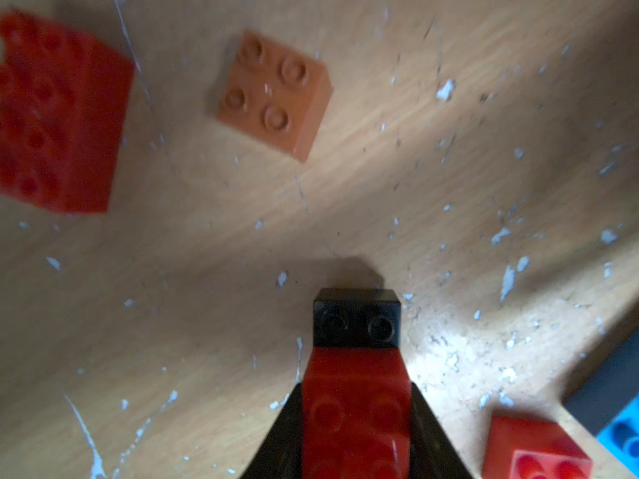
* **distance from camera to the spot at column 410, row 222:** 112 millimeters
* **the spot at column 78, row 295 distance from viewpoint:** 137 millimeters
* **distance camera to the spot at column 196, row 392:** 134 millimeters
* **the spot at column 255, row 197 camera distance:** 121 millimeters
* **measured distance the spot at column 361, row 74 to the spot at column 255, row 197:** 65 millimeters
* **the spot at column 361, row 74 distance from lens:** 109 millimeters
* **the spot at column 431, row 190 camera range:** 110 millimeters
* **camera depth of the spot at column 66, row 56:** 107 millimeters
